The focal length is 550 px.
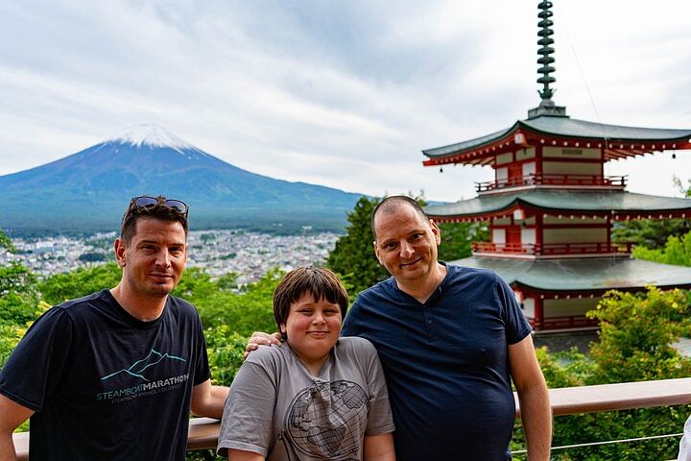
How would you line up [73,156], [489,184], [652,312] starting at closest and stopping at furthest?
[652,312] → [489,184] → [73,156]

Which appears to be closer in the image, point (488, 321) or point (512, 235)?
point (488, 321)

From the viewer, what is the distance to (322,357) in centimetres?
167

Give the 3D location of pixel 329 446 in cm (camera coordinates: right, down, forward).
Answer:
(-4, 60, 154)

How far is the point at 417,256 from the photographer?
5.82ft

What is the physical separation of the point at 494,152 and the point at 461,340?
569 inches

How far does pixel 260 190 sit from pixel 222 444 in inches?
2422

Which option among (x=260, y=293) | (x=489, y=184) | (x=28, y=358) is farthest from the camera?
(x=489, y=184)

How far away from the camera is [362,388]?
1.64 meters

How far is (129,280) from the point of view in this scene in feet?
5.17

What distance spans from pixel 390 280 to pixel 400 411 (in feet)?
1.45

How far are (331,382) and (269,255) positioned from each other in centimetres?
2918

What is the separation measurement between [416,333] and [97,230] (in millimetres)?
31359

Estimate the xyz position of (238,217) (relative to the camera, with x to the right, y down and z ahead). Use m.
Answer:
(-9.03, -1.09, 46.81)

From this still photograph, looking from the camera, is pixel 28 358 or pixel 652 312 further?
pixel 652 312

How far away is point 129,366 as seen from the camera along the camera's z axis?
4.98 ft

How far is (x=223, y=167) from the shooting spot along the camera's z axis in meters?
64.7

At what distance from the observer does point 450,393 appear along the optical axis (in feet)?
5.55

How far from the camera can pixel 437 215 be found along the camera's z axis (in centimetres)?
1631

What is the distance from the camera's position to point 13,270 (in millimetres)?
10516

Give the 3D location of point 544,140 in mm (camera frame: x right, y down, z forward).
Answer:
(4887, -2202, 13617)

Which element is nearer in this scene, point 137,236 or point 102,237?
point 137,236

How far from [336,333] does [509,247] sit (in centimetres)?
1419
